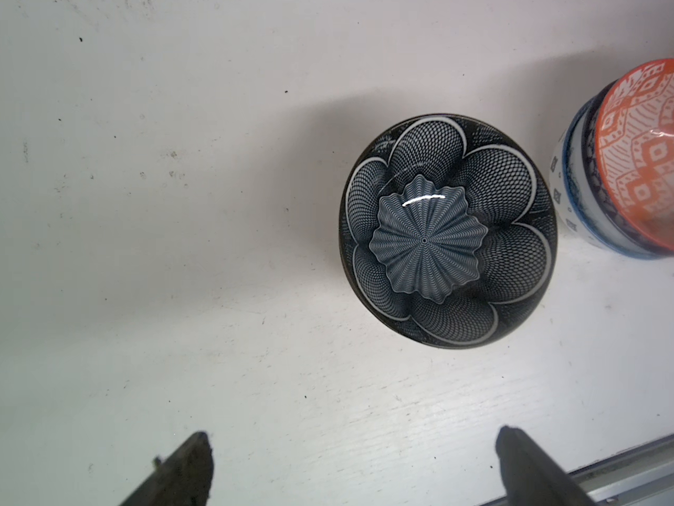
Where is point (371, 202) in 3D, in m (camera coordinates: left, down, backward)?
(-0.021, -0.028, -0.203)

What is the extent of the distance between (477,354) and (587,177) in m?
0.143

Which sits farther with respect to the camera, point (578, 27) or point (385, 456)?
point (578, 27)

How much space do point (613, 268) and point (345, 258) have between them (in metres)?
0.254

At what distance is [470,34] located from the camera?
0.980 ft

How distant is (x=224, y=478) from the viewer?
0.866 feet

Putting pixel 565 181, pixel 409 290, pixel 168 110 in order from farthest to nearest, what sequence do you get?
pixel 168 110
pixel 565 181
pixel 409 290

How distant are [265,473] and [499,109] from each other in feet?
1.079

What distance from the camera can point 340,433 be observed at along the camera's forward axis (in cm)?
26.8

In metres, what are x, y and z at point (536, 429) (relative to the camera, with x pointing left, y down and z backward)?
(-0.158, 0.130, -0.270)

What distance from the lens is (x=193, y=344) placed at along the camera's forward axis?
273mm

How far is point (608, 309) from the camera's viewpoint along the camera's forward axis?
27.9 cm

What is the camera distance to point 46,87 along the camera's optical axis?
0.952 feet

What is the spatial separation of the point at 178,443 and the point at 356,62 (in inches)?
12.16

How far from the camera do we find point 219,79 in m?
0.292

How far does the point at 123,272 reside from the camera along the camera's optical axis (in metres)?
0.277

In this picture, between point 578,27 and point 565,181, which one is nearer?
point 565,181

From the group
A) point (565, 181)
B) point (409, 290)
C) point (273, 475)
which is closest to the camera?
point (409, 290)

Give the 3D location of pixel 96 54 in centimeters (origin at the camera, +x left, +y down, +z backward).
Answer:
(19.0, -14.9, -29.3)

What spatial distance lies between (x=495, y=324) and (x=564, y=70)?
0.253 m

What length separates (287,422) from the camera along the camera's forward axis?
26.8 centimetres

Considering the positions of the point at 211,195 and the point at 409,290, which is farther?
the point at 211,195

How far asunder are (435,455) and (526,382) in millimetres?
89
